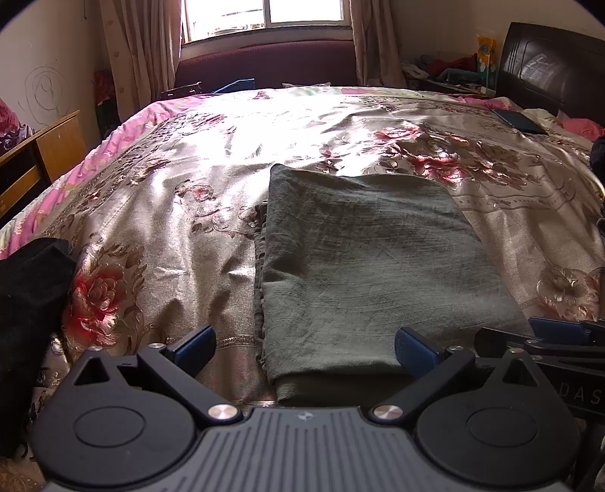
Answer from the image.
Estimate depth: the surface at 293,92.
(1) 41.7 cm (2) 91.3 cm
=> 2
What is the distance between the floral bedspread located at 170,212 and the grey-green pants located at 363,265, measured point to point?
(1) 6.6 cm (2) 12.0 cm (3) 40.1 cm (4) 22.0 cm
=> 4
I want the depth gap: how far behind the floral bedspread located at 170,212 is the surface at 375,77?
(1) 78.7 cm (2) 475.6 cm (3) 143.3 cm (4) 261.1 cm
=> 3
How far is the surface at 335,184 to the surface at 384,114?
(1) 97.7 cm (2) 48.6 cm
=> 2
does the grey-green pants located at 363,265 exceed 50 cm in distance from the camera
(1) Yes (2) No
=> 2
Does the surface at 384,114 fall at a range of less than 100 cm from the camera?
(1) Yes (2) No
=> 1
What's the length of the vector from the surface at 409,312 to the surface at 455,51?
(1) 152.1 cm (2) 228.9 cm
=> 2
